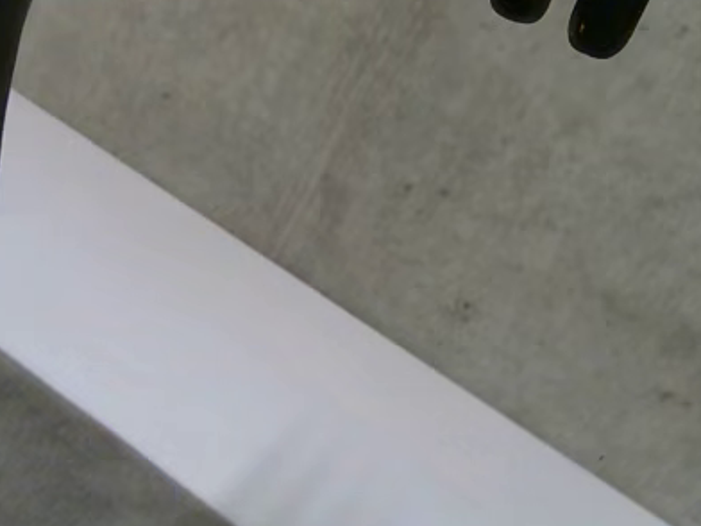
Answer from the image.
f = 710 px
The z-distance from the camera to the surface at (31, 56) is 86.7 cm.
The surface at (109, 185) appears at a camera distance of 77.3 cm.
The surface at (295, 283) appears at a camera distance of 78.1 cm.
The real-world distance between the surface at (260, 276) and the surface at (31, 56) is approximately 43.6 cm.
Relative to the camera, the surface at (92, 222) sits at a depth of 67.6 cm.
